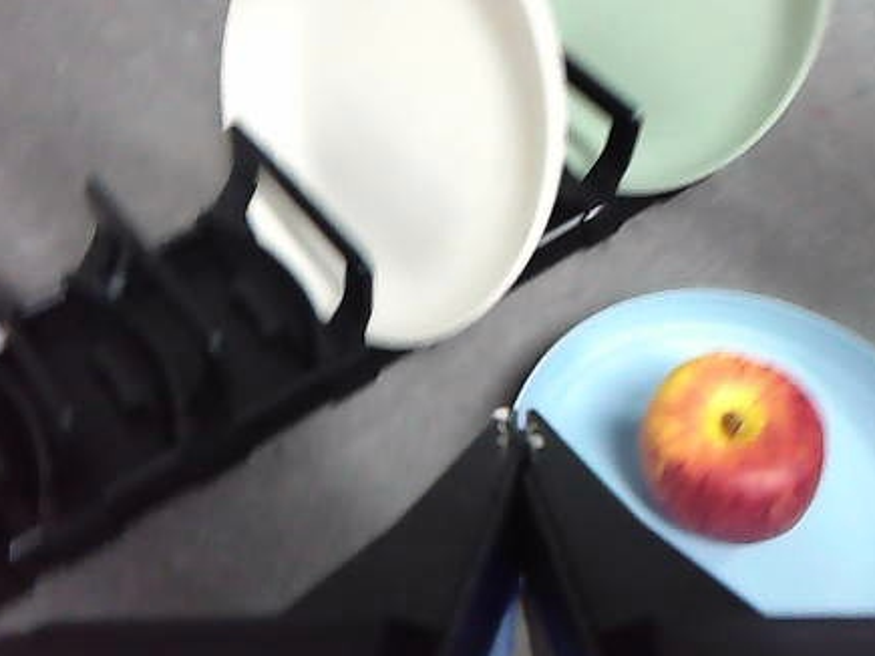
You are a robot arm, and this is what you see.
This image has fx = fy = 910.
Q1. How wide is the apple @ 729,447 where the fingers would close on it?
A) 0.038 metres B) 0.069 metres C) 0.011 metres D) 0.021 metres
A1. B)

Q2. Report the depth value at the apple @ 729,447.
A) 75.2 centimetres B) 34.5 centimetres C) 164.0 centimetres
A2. B)

